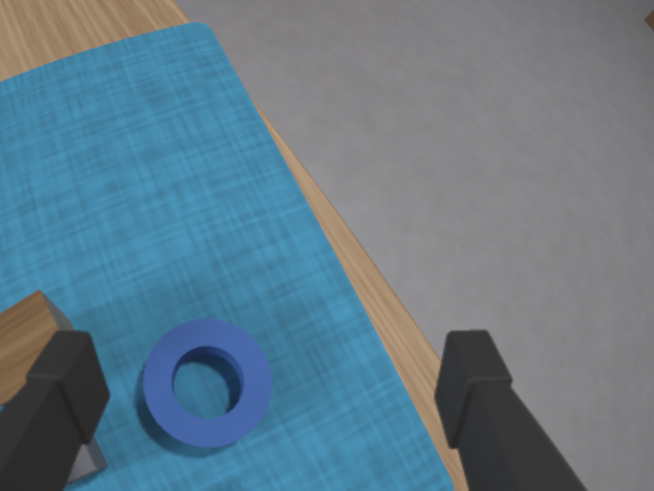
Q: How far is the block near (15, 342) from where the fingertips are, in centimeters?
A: Around 11.8 centimeters to the block near (15, 342).
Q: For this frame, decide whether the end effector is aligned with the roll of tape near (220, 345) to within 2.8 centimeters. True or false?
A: false
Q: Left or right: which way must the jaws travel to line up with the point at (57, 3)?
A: Confirmed: left.
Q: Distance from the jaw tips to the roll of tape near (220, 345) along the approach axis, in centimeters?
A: Roughly 8.5 centimeters.
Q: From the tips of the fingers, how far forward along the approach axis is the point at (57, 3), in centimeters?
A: Roughly 26.0 centimeters.
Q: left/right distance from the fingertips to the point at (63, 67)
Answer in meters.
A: Looks like 0.149 meters to the left.
